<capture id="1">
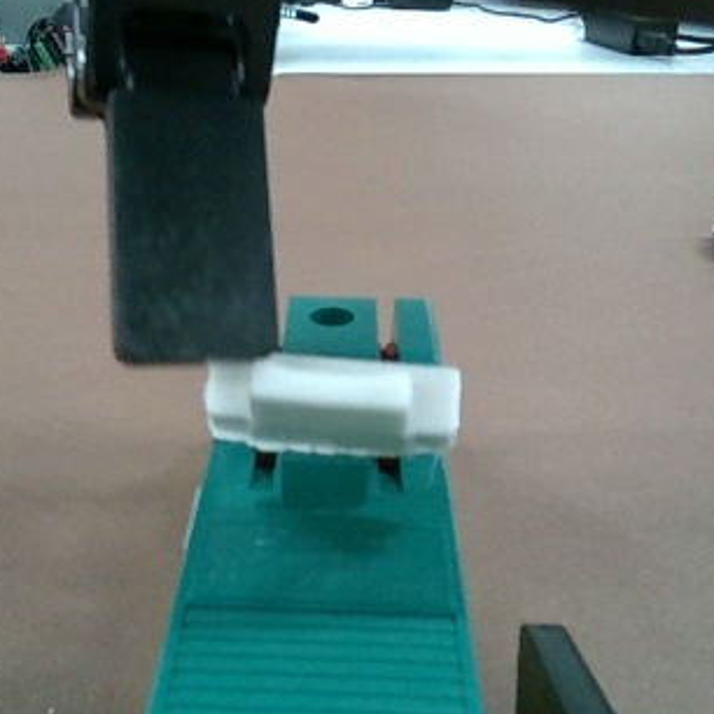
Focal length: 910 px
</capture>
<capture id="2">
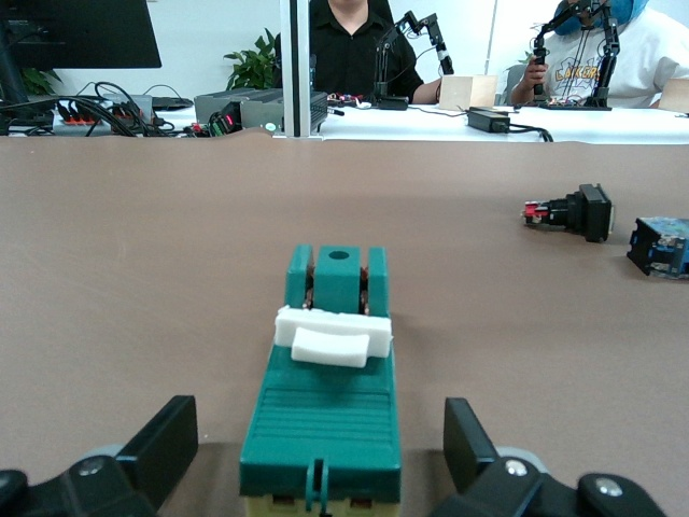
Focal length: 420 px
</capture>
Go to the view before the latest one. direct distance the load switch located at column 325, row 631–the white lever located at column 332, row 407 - 32 mm
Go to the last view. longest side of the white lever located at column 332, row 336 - 38 mm
